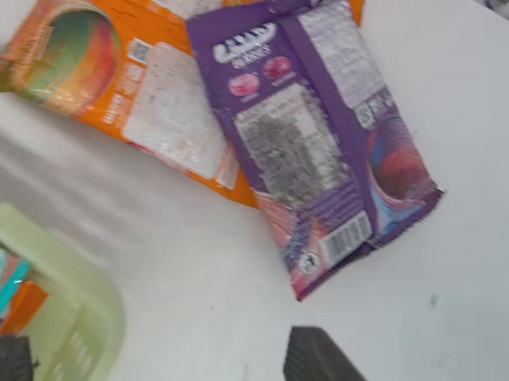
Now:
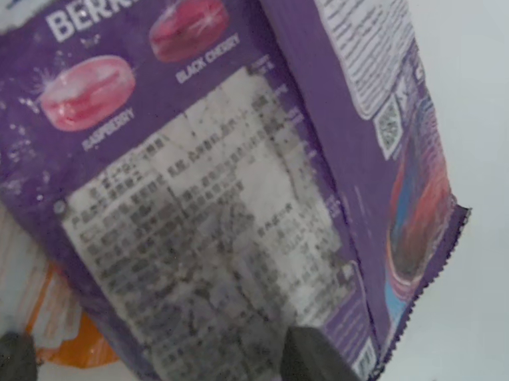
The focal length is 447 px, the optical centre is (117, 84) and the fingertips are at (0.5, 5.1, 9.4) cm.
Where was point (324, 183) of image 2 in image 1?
[331, 128]
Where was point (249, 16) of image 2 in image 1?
[298, 66]
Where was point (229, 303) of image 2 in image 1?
[293, 162]
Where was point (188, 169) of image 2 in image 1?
[277, 112]
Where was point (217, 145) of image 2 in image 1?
[287, 105]
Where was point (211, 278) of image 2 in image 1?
[285, 151]
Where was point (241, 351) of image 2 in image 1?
[297, 182]
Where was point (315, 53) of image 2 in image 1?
[325, 80]
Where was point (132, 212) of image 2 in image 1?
[257, 123]
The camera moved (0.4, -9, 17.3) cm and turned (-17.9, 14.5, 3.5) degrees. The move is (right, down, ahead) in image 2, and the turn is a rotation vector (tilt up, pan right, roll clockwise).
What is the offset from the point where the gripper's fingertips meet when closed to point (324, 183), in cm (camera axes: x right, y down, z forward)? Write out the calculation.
Same point in image 1: (331, 128)
Lens distortion: small
With the camera's turn undone = (331, 128) rotated by (17.9, -14.5, -3.5) degrees = (205, -21)
Parallax in y = -21 − 183 = -204 px
Pixels from centre = -21 − 84 = -105 px
Depth = (focal length × move down − pixels from centre × move ahead) / parallax = (447 × (-9) − (-105) × 17.3) / (-204) = (-4023 − (-1816.5)) / (-204) = -2206.5 / (-204) = 10.8 cm
Right of the camera ≈ 5.0 cm
Down from the camera ≈ 2.2 cm
From the fingertips = (right, down, depth) − fingertips = (5.0, 2.2, 10.8) − (0.5, 5.1, 9.4) = (4.5, -2.9, 1.4) cm
Would closing now pinch that exact spot? no
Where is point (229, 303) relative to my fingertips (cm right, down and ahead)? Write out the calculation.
Same point in image 1: (293, 162)
Lens distortion: small
With the camera's turn undone = (293, 162) rotated by (17.9, -14.5, -3.5) degrees = (171, 13)
Parallax in y = 13 − 303 = -290 px
Pixels from centre = 13 − 84 = -71 px
Depth = (focal length × move down − pixels from centre × move ahead) / parallax = (447 × (-9) − (-71) × 17.3) / (-290) = (-4023 − (-1228.3)) / (-290) = -2794.7 / (-290) = 9.6 cm
Right of the camera ≈ 2.4 cm
Down from the camera ≈ 4.4 cm
From the fingertips = (right, down, depth) − fingertips = (2.4, 4.4, 9.6) − (0.5, 5.1, 9.4) = (1.9, -0.7, 0.2) cm
Would closing now pinch that exact spot? yes
